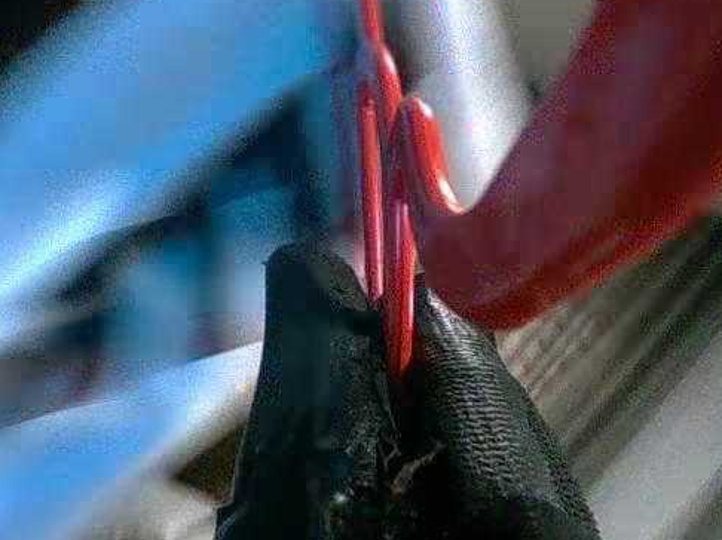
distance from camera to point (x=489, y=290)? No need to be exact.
6 cm.
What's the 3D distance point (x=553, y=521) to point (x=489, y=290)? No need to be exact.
2 cm.
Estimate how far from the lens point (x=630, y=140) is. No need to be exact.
4 cm.
